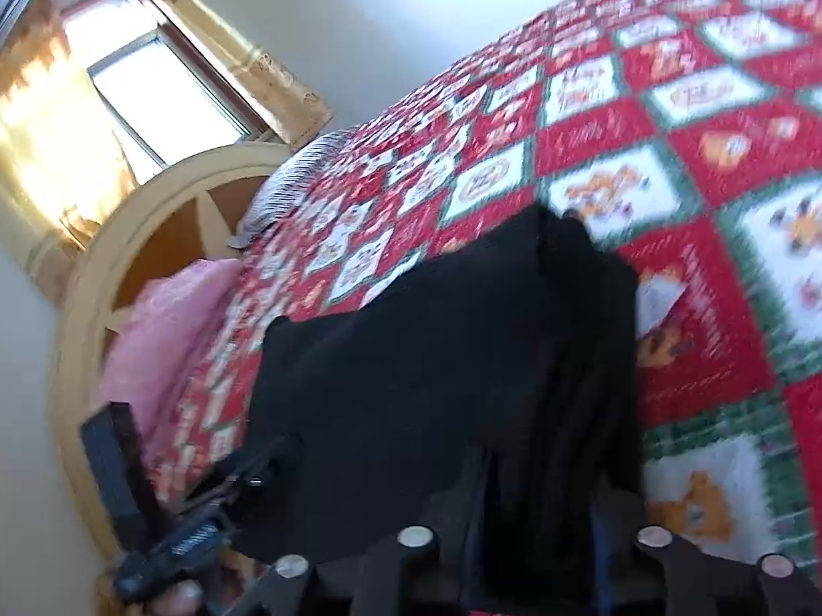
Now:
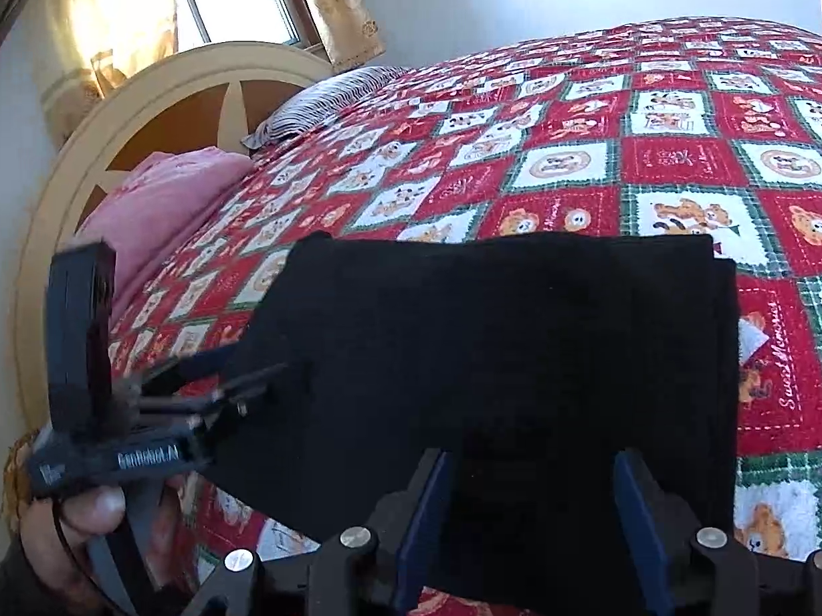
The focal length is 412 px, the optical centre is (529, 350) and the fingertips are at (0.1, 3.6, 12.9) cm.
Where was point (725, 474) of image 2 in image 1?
[642, 449]
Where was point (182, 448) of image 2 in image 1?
[216, 524]
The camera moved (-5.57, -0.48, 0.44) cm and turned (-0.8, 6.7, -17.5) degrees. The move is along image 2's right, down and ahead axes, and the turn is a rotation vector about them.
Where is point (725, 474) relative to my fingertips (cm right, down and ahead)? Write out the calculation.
Same point in image 1: (642, 449)
Lens distortion: too large to triangulate
Depth ≈ 12.2 cm
Right of the camera ≈ 6.5 cm
Down from the camera ≈ 4.1 cm
From the fingertips = (right, down, depth) - fingertips = (6.5, 4.1, 12.2) - (0.1, 3.6, 12.9) = (6.4, 0.5, -0.7) cm
Would the fingertips close on that exact spot? no
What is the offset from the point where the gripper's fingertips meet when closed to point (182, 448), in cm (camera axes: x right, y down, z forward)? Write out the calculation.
Same point in image 1: (216, 524)
Lens distortion: too large to triangulate
Depth ≈ 11.3 cm
Right of the camera ≈ -13.4 cm
Down from the camera ≈ 3.8 cm
From the fingertips = (right, down, depth) - fingertips = (-13.4, 3.8, 11.3) - (0.1, 3.6, 12.9) = (-13.5, 0.2, -1.6) cm
Would the fingertips close on that exact spot? no
